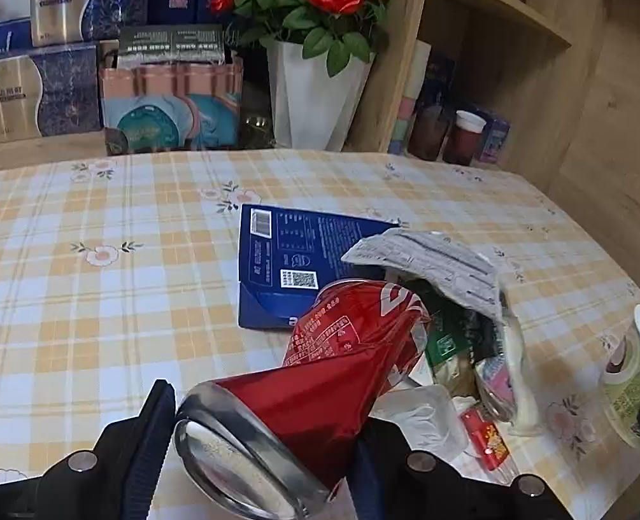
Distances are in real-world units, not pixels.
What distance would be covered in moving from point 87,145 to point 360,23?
1.533ft

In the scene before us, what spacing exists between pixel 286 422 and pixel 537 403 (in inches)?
12.12

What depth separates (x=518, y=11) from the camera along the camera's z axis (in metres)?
0.547

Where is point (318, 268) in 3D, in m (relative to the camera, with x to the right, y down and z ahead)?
(-0.001, 0.007, 0.304)

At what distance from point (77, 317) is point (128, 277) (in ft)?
0.194

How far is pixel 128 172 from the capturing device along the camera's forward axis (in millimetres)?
439

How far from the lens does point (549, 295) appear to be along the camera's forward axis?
0.439 m

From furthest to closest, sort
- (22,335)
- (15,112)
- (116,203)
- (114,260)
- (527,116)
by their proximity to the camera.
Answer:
(527,116) > (15,112) > (116,203) > (114,260) > (22,335)

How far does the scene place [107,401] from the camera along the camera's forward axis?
21.1 centimetres

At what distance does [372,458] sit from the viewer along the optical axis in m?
0.082

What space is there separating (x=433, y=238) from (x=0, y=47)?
808mm

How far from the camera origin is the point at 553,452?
0.258m

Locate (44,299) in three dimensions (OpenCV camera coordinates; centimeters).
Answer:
(-22.0, 2.9, 25.7)

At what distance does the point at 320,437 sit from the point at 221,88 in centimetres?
50.8

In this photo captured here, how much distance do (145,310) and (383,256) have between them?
0.597 ft

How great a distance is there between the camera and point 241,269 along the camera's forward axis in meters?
0.276

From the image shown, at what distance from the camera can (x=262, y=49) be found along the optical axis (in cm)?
68.8

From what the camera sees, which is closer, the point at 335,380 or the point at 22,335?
the point at 335,380

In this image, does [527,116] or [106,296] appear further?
[527,116]

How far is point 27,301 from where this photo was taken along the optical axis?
9.88 inches

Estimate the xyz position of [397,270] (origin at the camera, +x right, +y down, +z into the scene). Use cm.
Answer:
(5.5, 0.7, 27.3)

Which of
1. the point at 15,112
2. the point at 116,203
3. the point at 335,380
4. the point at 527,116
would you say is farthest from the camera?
the point at 527,116

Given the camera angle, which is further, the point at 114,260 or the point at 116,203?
the point at 116,203
